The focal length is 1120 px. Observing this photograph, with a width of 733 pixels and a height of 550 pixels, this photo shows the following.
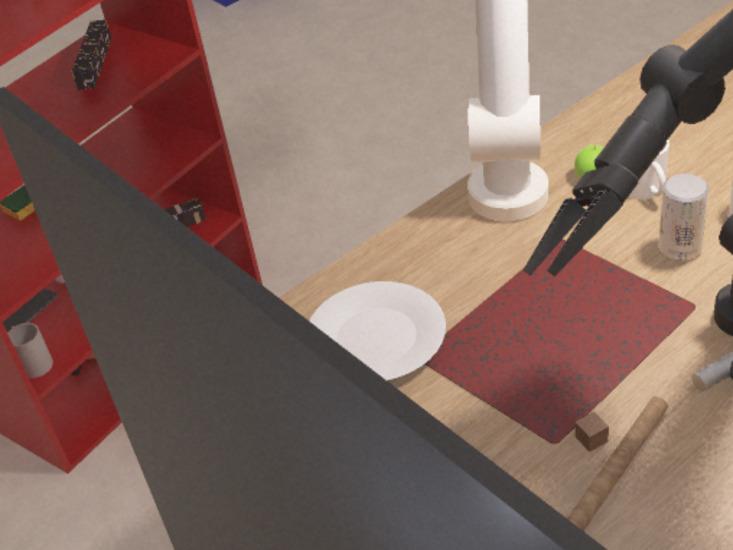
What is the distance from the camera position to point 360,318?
5.484 feet

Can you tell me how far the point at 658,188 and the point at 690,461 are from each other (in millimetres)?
543

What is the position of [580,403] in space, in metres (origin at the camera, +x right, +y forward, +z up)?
(0.290, 1.503, -0.174)

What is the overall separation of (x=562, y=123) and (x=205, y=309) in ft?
3.59

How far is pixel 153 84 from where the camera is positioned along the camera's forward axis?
7.617ft

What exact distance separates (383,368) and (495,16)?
1.792 ft

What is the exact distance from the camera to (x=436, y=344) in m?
1.59

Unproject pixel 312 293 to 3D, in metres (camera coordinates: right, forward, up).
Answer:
(-0.084, 1.734, -0.029)

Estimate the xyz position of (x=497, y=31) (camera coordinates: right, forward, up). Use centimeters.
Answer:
(19.5, 165.7, 36.3)

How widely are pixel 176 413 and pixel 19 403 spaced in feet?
3.77

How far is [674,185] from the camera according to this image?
1.63 metres

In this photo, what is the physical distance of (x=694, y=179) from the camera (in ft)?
5.37

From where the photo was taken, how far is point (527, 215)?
1799 millimetres

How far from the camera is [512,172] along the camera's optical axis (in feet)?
5.81

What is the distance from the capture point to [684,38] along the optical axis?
84.60 inches

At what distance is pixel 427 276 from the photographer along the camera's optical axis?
5.680 feet

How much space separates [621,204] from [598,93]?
84.1 cm
